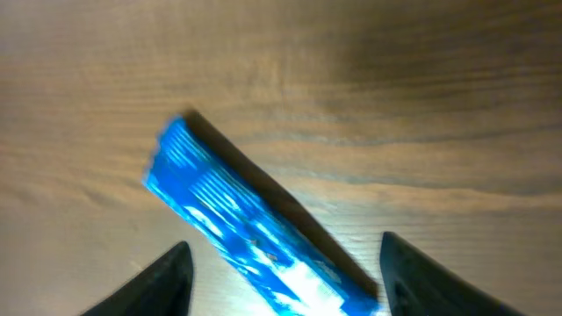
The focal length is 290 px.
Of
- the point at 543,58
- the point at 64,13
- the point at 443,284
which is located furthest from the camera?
the point at 64,13

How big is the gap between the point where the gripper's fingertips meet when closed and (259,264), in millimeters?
99

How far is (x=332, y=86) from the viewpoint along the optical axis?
0.630ft

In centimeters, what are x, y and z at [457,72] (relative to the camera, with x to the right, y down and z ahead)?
(10.9, -5.2, 17.3)

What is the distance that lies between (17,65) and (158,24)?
0.152 metres

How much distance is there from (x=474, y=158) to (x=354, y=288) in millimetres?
113

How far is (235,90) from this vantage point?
209 millimetres

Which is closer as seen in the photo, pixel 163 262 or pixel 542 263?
pixel 163 262

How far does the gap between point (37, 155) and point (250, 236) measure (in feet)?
0.738

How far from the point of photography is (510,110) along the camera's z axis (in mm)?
167

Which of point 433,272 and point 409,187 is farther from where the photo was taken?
point 409,187

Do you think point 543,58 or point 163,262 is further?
point 543,58

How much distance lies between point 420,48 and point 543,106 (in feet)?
0.252

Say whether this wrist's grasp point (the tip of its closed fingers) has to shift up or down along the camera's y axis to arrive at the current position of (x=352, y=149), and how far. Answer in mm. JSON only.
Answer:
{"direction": "up", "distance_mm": 40}

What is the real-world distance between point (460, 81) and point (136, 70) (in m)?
0.234

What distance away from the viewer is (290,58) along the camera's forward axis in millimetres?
197

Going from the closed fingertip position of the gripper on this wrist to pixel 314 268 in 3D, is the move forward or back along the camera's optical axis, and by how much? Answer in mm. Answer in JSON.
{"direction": "forward", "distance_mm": 88}

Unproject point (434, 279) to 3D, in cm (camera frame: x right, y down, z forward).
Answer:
(3.5, 2.8, 6.4)

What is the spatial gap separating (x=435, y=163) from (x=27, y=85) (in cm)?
34.4

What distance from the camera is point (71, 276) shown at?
26.1 cm

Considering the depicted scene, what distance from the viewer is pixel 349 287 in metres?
0.189

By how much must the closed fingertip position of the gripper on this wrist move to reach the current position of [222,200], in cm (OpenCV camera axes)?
(-3.7, -0.6, 9.4)

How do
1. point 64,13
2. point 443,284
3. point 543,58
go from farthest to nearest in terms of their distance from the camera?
point 64,13, point 543,58, point 443,284

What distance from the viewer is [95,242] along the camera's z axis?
0.251 m

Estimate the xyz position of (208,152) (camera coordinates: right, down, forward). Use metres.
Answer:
(-0.049, -0.003, 0.202)

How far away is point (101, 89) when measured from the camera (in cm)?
23.8

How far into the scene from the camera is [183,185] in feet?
0.642
